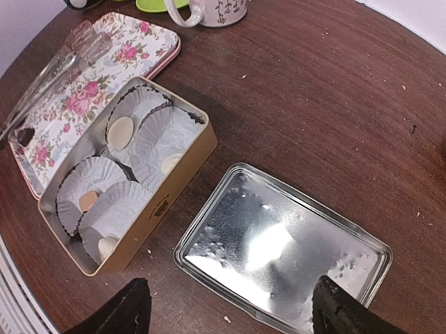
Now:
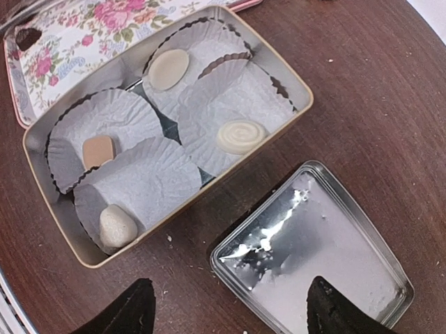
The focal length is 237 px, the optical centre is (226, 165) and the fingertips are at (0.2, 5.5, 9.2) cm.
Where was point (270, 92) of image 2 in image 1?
[194, 123]
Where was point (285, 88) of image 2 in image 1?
[200, 117]
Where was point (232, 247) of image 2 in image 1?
[192, 247]
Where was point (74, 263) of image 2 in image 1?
[91, 287]
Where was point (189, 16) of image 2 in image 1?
[120, 91]
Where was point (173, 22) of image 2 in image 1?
[113, 98]
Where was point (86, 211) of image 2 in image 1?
[90, 245]
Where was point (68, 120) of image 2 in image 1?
[66, 187]
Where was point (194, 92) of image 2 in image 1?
[137, 143]
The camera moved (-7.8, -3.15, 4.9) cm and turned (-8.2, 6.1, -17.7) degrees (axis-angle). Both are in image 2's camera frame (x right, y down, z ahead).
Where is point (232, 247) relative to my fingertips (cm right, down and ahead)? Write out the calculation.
Match in image 1: (192, 247)
Lens distortion: small
Corrected for the turn = (192, 247) rotated by (8.2, -6.1, 17.7) degrees = (150, 195)
Shift in x = 150 − 232 = -82 px
Pixels from centre = 150 − 226 = -76 px
Depth = (focal length × move right − pixels from centre × move ahead) / shift = (237 × (-7.8) − (-76) × 4.9) / (-82) = (-1848.6 − (-372.4)) / (-82) = -1476.2 / (-82) = 18.0 cm
Right of the camera ≈ 0.5 cm
Down from the camera ≈ 6.5 cm
Offset = (right, down, depth) − fingertips = (0.5, 6.5, 18.0) − (0.2, 5.5, 9.2) = (0.3, 1.0, 8.8) cm
Between the fingers? no
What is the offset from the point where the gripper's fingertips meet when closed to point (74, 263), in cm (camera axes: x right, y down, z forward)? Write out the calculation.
Match in image 1: (91, 287)
Lens distortion: noticeable, but triangulation still works here
Corrected for the turn = (91, 287) rotated by (8.2, -6.1, 17.7) degrees = (36, 204)
Shift in y = 204 − 263 = -59 px
Pixels from centre = 204 − 165 = 39 px
Depth = (focal length × move down − pixels from centre × move ahead) / shift = (237 × (-3.15) − 39 × 4.9) / (-59) = (-746.55 − 191.1) / (-59) = -937.65 / (-59) = 15.9 cm
Right of the camera ≈ -12.8 cm
Down from the camera ≈ 8.3 cm
Offset = (right, down, depth) − fingertips = (-12.8, 8.3, 15.9) − (0.2, 5.5, 9.2) = (-13.0, 2.8, 6.7) cm
Between the fingers? no
